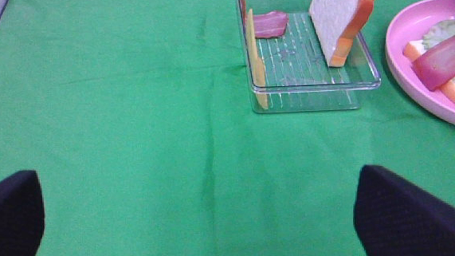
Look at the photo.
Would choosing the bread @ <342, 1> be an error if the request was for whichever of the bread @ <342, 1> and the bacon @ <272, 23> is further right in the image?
no
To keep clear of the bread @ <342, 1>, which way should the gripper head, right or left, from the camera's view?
left
